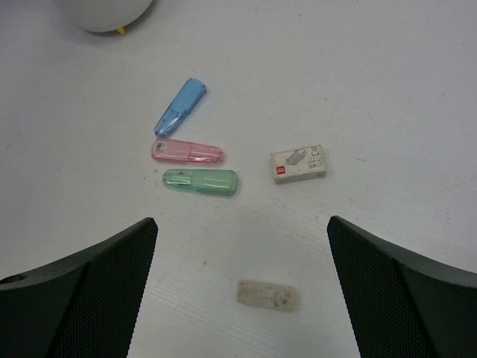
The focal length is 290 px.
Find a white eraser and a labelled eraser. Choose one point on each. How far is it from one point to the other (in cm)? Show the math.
White eraser: pixel (303, 163), depth ~ 29.9 cm
Labelled eraser: pixel (256, 294), depth ~ 27.5 cm
Gap in the image plane ~ 13.4 cm
Depth gap = 29.9 - 27.5 = 2.4 cm
Distance = sqrt(gap in the image plane**2 + depth gap**2) = sqrt(13.4**2 + 2.4**2) = 13.6 cm
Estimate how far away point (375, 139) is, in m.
0.309
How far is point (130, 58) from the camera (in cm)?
40.3
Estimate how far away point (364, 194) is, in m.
0.295
